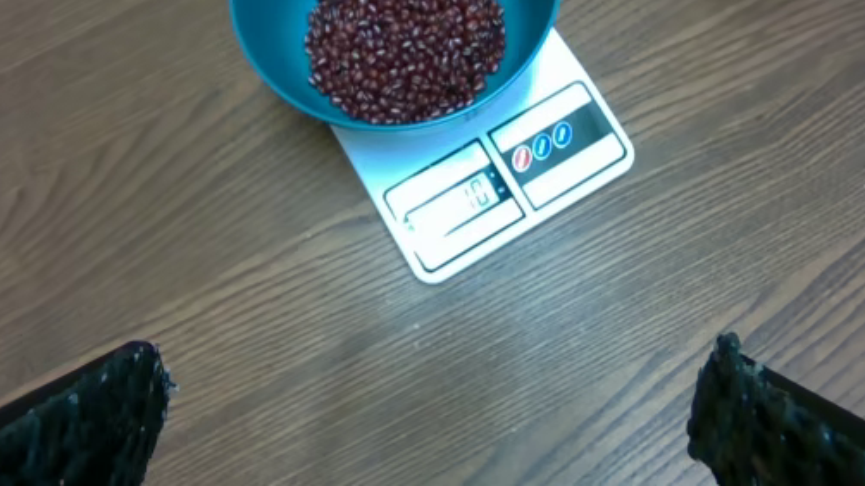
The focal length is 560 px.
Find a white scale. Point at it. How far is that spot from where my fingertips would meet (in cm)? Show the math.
Where the fingertips would meet: pixel (432, 376), depth ≈ 9.5 cm
White scale: pixel (467, 178), depth ≈ 33.6 cm
Forward = object depth − fingertip depth = 33.6 − 9.5 = 24.1 cm
Right of the fingertips ≈ 1.9 cm
Down from the fingertips ≈ -3.4 cm
Distance = √(forward² + right² + down²) = √(24.1² + 1.9² + (-3.4)²) = 24.4 cm
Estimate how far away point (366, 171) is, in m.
0.340
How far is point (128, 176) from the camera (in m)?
0.370
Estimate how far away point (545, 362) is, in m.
0.326
